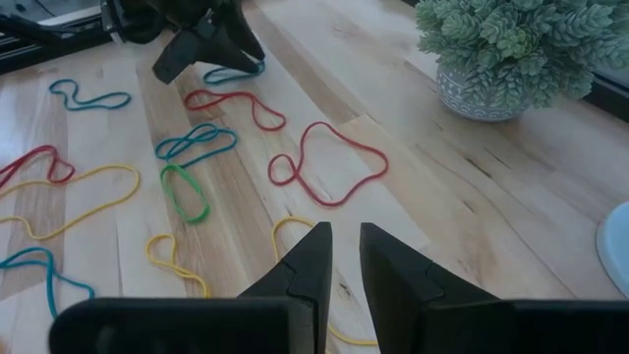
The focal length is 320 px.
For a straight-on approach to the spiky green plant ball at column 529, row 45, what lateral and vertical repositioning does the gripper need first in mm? Right by 133 mm; up by 65 mm
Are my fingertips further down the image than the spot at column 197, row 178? Yes
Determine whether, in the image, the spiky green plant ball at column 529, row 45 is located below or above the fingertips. Above
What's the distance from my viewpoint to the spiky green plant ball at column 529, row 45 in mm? 213 mm
